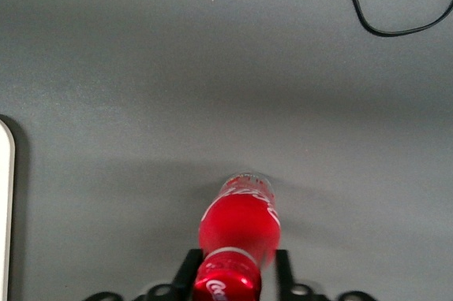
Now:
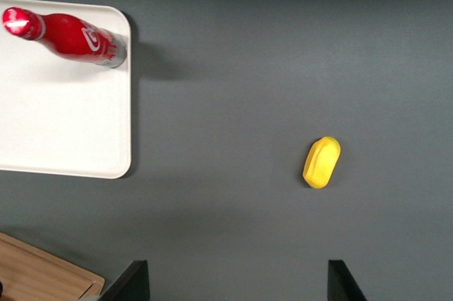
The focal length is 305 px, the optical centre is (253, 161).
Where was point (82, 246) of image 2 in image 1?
out of view
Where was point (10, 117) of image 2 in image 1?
out of view
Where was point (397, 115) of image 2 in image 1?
[429, 293]
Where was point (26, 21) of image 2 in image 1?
out of view
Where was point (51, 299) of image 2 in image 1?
out of view
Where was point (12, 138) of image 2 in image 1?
out of view
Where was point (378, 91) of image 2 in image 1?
[400, 256]
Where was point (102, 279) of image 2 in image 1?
out of view
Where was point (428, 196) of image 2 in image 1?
out of view
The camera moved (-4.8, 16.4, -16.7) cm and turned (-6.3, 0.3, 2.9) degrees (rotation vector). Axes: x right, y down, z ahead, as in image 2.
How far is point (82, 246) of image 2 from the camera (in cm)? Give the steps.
Match in image 1: out of view, so can't triangulate
Depth ≈ 53.2 cm
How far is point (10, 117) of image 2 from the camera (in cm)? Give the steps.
Match in image 1: out of view, so can't triangulate
Depth ≈ 48.5 cm
